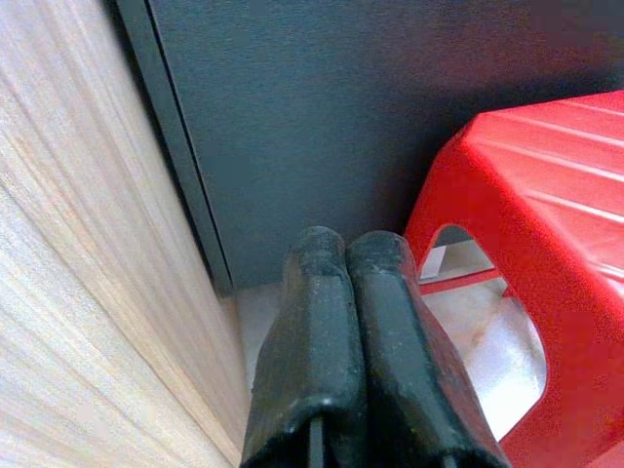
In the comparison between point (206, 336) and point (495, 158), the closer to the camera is point (495, 158).
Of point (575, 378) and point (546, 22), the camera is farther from point (546, 22).
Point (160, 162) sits 33.4 cm from the camera.
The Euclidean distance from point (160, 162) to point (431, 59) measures 24.5 cm.
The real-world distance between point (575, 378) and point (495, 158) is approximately 16.7 cm.
